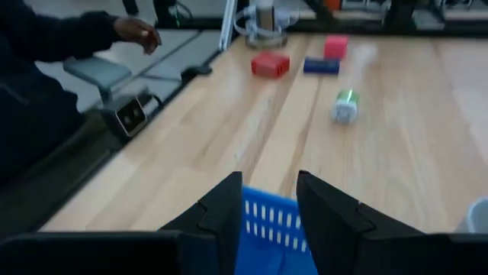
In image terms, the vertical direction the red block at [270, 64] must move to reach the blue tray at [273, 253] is down.
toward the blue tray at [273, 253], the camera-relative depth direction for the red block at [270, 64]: closer
